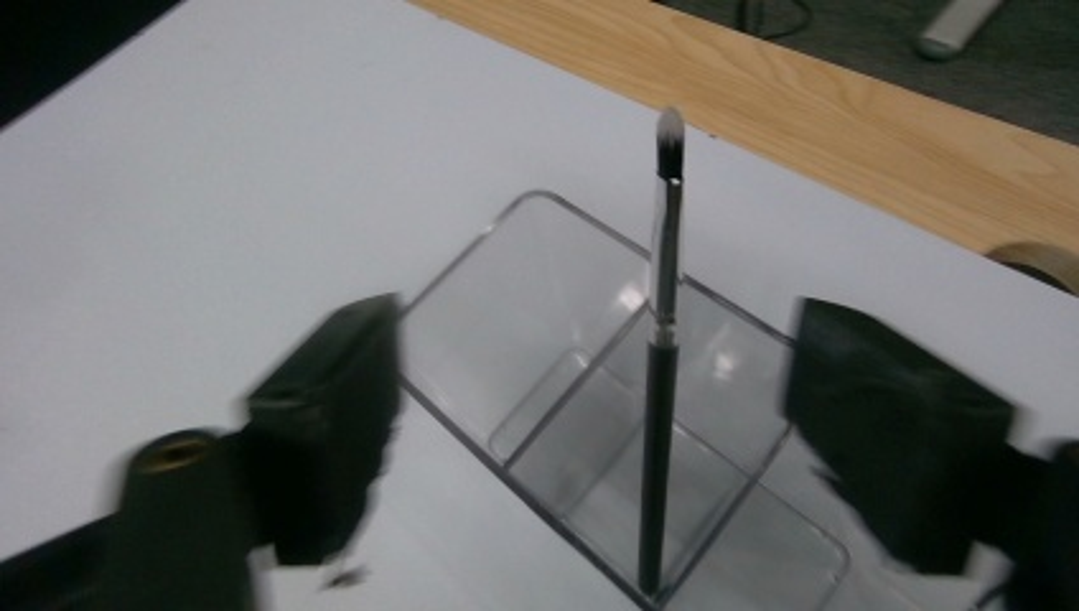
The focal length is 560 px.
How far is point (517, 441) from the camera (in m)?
0.218
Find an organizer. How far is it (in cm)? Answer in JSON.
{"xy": [525, 324], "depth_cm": 24.3}
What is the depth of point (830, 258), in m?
0.235
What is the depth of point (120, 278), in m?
0.293
